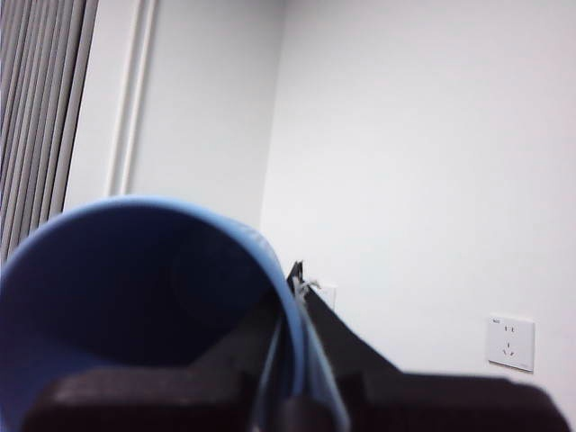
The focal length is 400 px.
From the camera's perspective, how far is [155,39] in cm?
118.6

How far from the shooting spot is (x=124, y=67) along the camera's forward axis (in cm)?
114.3

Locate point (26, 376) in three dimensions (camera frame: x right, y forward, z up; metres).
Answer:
(-0.076, 0.115, -0.046)

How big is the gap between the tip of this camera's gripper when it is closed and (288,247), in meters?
1.239

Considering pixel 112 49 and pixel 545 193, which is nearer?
pixel 545 193

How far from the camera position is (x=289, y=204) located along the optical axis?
4.562 feet

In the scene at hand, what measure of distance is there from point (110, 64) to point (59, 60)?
0.259m

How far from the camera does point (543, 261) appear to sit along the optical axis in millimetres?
775

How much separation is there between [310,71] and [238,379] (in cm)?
143.3

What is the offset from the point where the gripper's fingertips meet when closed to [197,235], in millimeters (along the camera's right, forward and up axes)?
(-44, 50, 17)

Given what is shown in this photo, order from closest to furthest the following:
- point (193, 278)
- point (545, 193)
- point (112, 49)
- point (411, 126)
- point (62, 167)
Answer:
point (193, 278)
point (545, 193)
point (411, 126)
point (112, 49)
point (62, 167)

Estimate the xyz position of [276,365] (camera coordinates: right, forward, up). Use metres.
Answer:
(-0.004, 0.097, -0.036)

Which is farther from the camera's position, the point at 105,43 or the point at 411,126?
the point at 105,43

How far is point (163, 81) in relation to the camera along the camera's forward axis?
3.976 feet

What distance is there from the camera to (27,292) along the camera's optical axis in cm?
11.8

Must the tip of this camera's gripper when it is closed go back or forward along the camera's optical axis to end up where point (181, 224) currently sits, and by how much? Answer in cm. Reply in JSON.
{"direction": "forward", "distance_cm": 2.8}

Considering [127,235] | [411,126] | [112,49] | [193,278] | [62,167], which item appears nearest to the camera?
[127,235]

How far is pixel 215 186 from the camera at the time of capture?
135.5 cm

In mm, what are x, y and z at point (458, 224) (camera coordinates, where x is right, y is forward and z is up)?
(370, 922, -22)

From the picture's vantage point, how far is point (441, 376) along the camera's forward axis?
59 millimetres

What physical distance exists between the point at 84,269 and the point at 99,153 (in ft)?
3.903

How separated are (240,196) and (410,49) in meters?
0.712

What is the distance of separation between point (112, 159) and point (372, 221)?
742 mm

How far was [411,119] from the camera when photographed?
1062mm

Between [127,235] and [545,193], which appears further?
[545,193]

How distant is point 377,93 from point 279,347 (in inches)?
45.08

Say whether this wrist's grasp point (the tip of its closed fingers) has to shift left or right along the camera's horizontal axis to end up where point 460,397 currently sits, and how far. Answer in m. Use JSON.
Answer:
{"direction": "right", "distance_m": 0.023}
